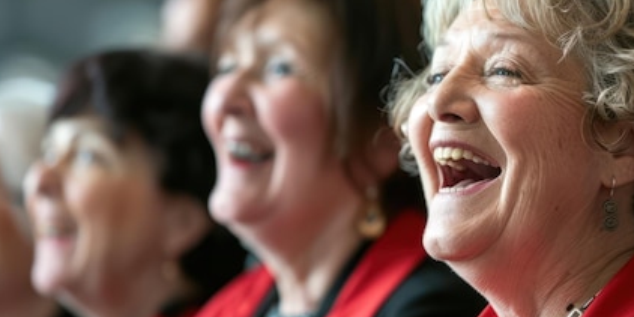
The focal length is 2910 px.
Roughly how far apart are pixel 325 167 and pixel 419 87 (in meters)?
0.79

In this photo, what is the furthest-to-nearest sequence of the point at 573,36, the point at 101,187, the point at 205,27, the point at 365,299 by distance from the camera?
the point at 205,27 > the point at 101,187 > the point at 365,299 > the point at 573,36

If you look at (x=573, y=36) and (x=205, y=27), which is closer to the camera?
(x=573, y=36)

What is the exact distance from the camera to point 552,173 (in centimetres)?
383

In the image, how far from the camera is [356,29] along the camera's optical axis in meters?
5.21

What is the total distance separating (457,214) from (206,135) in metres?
2.35

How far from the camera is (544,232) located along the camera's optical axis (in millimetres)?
3842

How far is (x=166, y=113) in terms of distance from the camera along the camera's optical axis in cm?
614

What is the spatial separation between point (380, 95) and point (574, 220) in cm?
116

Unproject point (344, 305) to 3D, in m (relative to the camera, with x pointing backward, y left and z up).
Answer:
(-4.93, -0.05, -0.25)

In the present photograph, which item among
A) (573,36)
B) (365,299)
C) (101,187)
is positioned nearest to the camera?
(573,36)

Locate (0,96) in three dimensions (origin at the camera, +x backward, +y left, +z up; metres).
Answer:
(-6.96, 0.76, 0.15)

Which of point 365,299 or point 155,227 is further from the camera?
point 155,227

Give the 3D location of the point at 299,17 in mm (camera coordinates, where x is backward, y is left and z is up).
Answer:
(-5304, 31, 257)

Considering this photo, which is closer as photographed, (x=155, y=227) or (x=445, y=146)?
(x=445, y=146)

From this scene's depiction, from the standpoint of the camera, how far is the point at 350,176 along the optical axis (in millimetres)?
5226

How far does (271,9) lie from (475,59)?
1.45 m

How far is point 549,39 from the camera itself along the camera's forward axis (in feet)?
12.8

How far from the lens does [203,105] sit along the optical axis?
5.73 m

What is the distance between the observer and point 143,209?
6082 mm

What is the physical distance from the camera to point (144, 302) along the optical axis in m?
6.22

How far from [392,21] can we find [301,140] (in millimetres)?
268

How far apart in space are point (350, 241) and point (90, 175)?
987 mm
